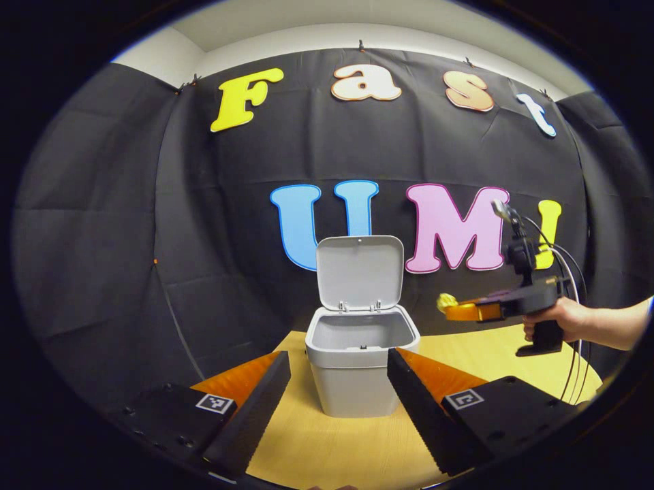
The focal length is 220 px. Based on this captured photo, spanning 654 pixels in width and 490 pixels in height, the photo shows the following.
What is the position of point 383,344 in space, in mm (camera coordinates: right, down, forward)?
(153, 309, 524)

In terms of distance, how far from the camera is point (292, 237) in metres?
0.681

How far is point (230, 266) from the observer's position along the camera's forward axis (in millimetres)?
766

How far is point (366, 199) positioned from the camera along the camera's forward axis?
24.48 inches

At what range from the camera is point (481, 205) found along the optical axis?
21.61 inches

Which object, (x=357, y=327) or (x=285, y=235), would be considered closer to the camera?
(x=357, y=327)

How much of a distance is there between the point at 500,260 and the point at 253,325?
0.994m

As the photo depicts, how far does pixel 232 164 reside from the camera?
657 mm

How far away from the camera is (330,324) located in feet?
1.695

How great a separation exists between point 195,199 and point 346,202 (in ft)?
1.759

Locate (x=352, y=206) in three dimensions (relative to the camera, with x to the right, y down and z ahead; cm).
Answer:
(7.5, -13.0, 63.4)

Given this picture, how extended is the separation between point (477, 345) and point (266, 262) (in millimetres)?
861

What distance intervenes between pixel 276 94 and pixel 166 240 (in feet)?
2.295

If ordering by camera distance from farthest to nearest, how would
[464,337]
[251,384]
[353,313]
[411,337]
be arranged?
[464,337] → [353,313] → [411,337] → [251,384]

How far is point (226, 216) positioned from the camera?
2.311 feet

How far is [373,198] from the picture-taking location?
0.624 metres

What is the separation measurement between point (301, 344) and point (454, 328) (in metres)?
0.612

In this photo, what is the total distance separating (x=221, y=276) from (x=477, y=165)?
1013 millimetres

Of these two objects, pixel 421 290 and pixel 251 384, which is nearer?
pixel 251 384

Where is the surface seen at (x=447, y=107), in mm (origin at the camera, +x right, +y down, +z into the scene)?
(396, -534, 507)

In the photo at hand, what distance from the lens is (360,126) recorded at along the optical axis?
58.1cm

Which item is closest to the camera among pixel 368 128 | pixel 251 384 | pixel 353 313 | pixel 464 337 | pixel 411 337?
pixel 251 384
